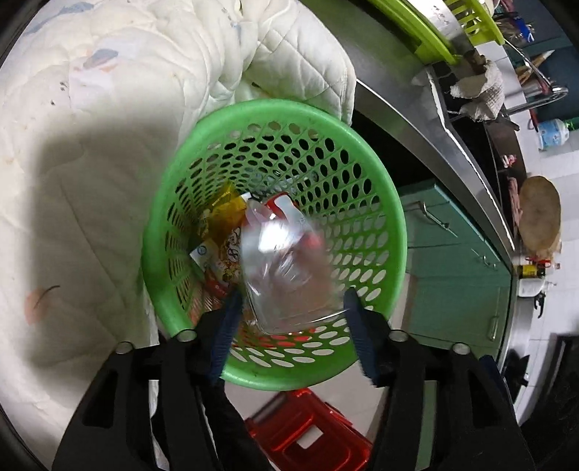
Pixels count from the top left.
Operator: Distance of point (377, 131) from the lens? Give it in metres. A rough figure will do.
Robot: I'd say 0.24m.
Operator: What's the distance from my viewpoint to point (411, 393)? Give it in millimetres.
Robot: Point (411, 393) sits about 47mm away.
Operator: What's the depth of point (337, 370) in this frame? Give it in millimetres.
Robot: Depth: 187mm.
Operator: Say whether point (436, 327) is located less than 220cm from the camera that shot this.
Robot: yes
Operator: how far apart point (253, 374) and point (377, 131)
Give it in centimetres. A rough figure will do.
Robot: roughly 28cm
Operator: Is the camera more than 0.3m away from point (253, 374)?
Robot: no
